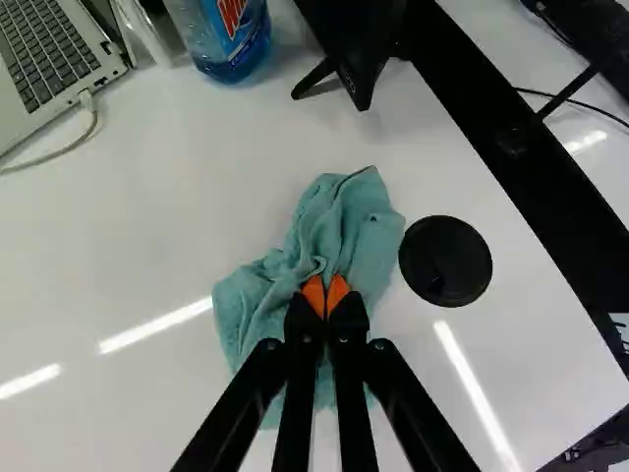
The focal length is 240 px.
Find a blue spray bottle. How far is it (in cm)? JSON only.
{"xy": [223, 34], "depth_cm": 23.2}
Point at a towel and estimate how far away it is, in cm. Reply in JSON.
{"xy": [349, 225], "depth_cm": 22.0}
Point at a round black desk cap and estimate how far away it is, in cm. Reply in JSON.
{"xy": [444, 262], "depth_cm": 22.8}
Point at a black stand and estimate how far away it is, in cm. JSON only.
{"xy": [359, 38], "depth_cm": 17.6}
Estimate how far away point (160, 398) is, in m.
0.20
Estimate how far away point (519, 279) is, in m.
0.23
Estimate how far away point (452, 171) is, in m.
0.26
